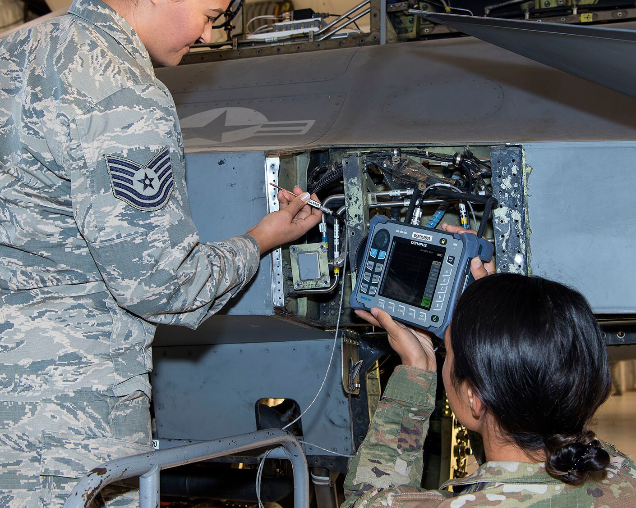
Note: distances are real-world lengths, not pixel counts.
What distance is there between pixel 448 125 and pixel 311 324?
75 centimetres

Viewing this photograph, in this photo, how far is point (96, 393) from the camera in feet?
5.00

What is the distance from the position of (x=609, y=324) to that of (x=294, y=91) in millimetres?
1458

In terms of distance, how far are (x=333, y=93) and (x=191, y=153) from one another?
85 centimetres

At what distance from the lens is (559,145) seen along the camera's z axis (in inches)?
80.2

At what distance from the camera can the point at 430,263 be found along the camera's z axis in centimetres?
190

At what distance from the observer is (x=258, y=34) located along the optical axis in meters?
3.63

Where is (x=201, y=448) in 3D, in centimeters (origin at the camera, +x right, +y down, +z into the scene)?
(-27, 46, 180)

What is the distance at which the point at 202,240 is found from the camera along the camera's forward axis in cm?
224

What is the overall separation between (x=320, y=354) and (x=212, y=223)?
0.71m

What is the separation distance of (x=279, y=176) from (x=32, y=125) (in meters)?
0.83

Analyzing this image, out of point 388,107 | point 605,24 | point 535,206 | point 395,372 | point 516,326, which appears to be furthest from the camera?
point 605,24

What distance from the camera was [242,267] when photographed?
178cm

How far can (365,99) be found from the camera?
2.77m

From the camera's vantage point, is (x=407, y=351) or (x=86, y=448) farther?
(x=407, y=351)

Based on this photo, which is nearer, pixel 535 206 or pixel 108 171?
pixel 108 171

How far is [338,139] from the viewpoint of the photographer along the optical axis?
2.32 metres

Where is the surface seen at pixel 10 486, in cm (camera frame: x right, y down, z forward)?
(-59, 45, 147)

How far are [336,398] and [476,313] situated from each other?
1.42 m

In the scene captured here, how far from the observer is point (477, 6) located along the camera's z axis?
3.54 metres

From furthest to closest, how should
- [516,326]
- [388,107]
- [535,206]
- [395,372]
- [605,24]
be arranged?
[605,24] > [388,107] > [535,206] > [395,372] > [516,326]

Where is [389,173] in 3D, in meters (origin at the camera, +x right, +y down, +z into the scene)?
(0.21, -0.23, 2.21)

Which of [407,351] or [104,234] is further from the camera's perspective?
[407,351]
